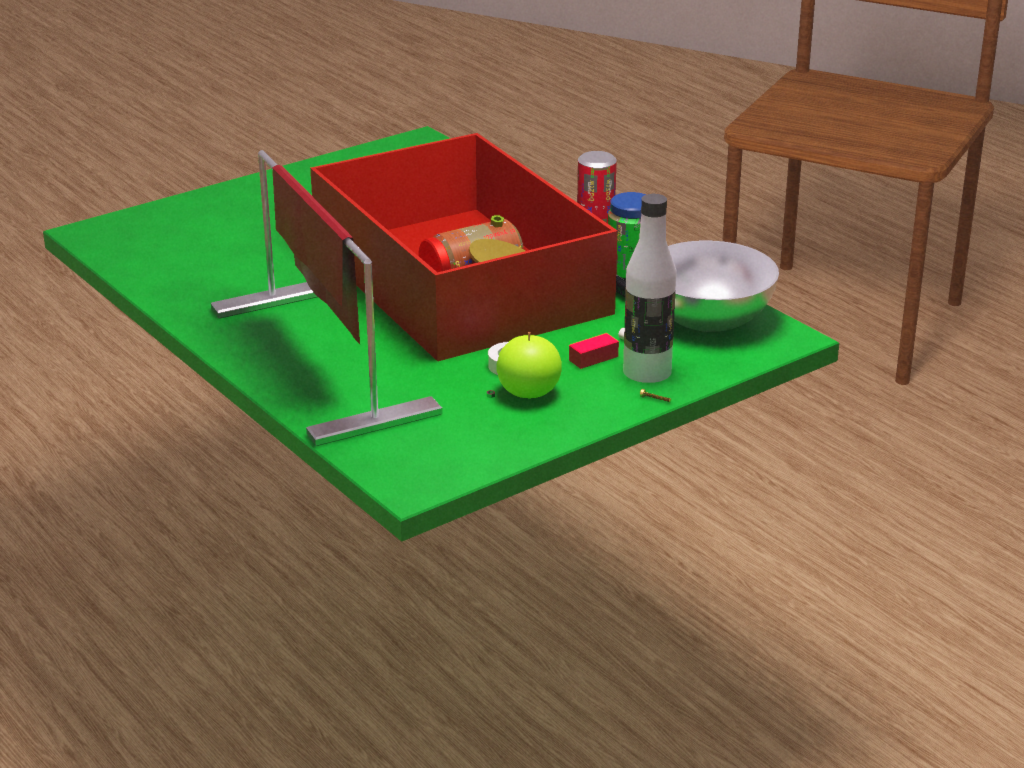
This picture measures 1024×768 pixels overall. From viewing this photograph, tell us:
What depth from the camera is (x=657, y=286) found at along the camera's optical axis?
2132mm

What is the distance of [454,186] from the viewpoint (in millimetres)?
2597

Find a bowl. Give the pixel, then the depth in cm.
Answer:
(720,281), 238.4 cm

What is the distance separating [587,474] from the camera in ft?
10.73

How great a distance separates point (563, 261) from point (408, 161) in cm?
37.6

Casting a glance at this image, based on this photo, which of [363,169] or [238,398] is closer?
[238,398]

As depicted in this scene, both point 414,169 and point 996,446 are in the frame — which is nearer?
point 414,169

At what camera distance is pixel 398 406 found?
6.973 feet

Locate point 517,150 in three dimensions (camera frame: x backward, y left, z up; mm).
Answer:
(-4598, -14, 596)

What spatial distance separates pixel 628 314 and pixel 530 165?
94.18 inches

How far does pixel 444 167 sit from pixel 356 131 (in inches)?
86.19

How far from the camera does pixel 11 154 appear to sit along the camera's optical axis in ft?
15.03

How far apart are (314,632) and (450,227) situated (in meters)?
0.72

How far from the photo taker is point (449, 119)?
4785 millimetres

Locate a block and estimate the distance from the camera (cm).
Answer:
[593, 350], 222.4 cm

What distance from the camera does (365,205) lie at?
2537 millimetres

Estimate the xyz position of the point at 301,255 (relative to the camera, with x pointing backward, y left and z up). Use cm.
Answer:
(-218.8, 25.6, 15.6)

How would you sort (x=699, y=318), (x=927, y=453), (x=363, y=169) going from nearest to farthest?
(x=699, y=318)
(x=363, y=169)
(x=927, y=453)

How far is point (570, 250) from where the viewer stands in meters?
2.27
